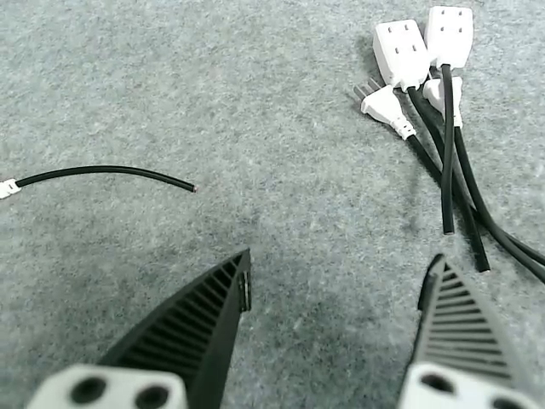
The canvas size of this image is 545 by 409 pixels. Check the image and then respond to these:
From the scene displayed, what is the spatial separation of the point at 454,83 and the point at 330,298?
163 millimetres

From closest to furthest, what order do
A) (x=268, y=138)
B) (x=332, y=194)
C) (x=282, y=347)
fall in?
1. (x=282, y=347)
2. (x=332, y=194)
3. (x=268, y=138)

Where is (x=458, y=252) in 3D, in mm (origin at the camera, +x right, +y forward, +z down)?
(101, 210, 26)

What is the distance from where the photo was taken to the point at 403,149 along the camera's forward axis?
0.247 m

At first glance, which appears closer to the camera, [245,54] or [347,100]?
[347,100]

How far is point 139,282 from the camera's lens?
222mm

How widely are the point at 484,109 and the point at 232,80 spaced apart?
178 mm

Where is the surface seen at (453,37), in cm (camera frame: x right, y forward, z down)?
(12.3, 26.2, -11.4)

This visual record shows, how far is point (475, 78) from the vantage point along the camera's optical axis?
0.883 ft

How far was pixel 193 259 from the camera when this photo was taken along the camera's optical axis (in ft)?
0.740

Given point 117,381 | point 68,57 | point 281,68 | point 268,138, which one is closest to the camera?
point 117,381

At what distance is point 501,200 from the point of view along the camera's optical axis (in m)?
0.222

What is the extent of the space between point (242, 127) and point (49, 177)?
0.138m

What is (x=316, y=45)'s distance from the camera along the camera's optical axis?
11.95 inches

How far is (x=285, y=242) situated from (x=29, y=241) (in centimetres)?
16.3

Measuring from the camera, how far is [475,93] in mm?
263

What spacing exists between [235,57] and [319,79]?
2.86 inches

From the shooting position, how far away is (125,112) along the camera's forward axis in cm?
29.2

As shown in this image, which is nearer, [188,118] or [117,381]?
[117,381]

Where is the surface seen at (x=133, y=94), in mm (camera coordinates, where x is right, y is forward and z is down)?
(-108, 301, -87)

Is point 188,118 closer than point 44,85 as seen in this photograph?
Yes

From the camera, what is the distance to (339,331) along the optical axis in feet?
0.643

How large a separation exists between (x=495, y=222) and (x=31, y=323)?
10.40 inches
